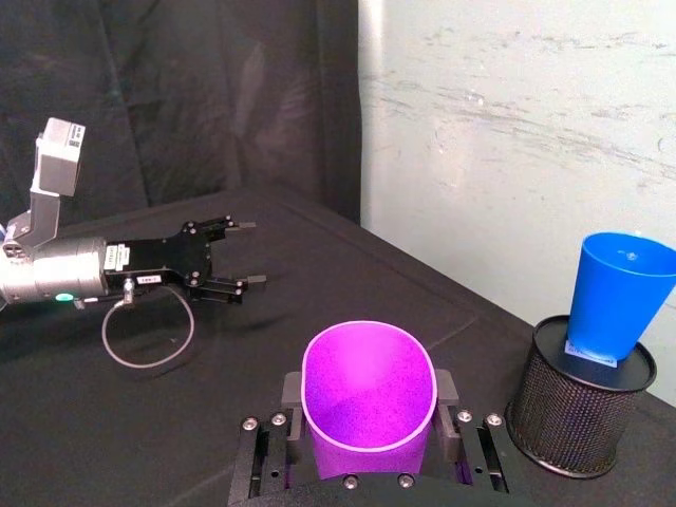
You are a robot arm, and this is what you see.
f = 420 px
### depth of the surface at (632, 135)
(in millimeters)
575 mm or so.

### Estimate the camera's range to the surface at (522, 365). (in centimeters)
Close to 43.3 cm.

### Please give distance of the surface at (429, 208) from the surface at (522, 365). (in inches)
I get 22.7 in.

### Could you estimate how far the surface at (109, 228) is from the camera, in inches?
28.3 in from the camera.

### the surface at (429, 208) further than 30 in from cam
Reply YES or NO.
YES

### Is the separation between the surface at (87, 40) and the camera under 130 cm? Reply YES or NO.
YES

